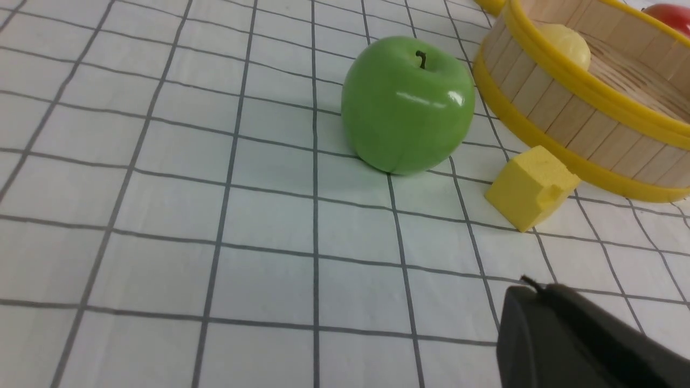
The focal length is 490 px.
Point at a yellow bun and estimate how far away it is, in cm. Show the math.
Pixel: (561, 36)
Opposite edges: (546, 23), (590, 60)
Span in the image = √((590 - 546)² + (60 - 23)²) = 57 px
True span ≈ 4.4 cm
Depth = focal length × true span / span in the image = 490 × 4.4 / 57 = 37.8 cm
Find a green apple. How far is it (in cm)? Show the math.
Pixel: (408, 88)
Opposite edges: (381, 170), (429, 44)
Span in the image = √((429 - 381)² + (170 - 44)²) = 135 px
True span ≈ 7.8 cm
Depth = focal length × true span / span in the image = 490 × 7.8 / 135 = 28.3 cm
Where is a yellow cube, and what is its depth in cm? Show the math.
Pixel: (535, 184)
Opposite edges: (504, 215), (557, 159)
Span in the image = √((557 - 504)² + (215 - 159)²) = 77 px
True span ≈ 4.8 cm
Depth = focal length × true span / span in the image = 490 × 4.8 / 77 = 30.5 cm
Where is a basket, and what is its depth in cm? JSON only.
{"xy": [605, 113], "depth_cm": 33.1}
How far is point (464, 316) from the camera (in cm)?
24.7
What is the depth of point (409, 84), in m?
0.263
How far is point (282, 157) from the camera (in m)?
0.287
